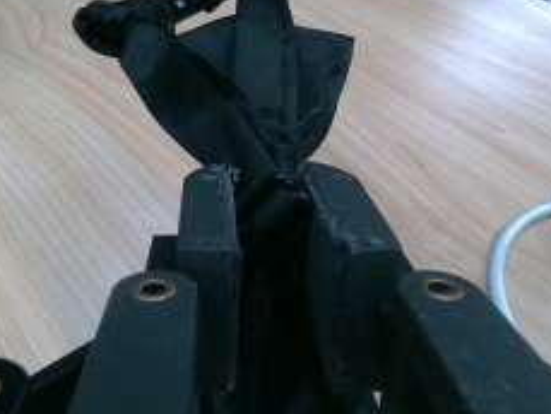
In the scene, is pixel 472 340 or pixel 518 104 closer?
pixel 472 340

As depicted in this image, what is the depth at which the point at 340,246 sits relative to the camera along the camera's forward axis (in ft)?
0.258

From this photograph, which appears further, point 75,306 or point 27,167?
point 27,167

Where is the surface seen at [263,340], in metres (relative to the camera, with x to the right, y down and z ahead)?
(-0.002, 0.024, 0.094)

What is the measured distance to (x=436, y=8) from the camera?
1.269 ft

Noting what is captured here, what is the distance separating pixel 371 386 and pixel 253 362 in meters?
0.021

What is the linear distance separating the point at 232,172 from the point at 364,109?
0.205m

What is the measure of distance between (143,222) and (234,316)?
5.73 inches

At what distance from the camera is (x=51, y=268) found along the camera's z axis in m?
0.193

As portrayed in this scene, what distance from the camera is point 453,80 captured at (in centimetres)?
32.0

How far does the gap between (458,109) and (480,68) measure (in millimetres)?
53

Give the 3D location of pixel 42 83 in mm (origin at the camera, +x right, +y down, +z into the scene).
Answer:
(-127, -67, 270)

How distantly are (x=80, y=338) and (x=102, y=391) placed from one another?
13.4cm

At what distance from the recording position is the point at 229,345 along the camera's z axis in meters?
0.077

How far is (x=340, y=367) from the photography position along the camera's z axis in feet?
0.271

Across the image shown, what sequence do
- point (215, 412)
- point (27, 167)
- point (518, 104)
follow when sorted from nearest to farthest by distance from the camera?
point (215, 412) → point (27, 167) → point (518, 104)

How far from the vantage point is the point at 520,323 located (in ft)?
0.681

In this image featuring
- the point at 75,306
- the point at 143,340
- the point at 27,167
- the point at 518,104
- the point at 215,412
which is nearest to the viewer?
the point at 143,340

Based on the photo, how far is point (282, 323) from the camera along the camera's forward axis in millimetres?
95

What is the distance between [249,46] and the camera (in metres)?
0.104

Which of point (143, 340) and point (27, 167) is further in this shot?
point (27, 167)

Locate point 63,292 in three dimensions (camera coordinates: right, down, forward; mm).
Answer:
(-78, 32, 187)

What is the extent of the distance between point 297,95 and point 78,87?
0.201 m
